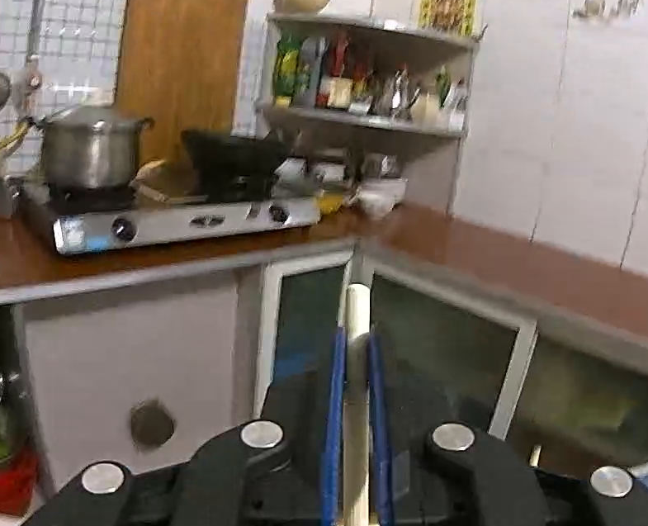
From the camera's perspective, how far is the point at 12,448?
938 millimetres

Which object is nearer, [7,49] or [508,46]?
[7,49]

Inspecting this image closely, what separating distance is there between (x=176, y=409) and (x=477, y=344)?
0.766 m

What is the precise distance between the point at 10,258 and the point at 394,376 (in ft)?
3.310

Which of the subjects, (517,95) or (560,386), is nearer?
(560,386)

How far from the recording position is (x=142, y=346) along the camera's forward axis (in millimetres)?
1090

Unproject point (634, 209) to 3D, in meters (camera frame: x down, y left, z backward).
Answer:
(-0.146, -0.947, -1.350)

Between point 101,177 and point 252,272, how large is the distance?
1.372ft

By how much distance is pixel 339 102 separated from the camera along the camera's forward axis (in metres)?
1.622

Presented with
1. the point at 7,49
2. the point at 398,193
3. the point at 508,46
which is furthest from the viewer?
the point at 398,193

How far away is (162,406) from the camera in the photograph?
1184 millimetres

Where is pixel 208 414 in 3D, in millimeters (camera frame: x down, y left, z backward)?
(412, 312, -1312)

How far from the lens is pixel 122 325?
40.62 inches

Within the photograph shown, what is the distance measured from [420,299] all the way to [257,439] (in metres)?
1.239

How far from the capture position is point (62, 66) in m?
1.191

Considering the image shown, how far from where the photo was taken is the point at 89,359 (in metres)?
0.991

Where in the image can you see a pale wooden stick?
(357,513)

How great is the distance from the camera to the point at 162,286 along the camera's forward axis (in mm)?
1078

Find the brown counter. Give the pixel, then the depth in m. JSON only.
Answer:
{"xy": [563, 281], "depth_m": 1.217}
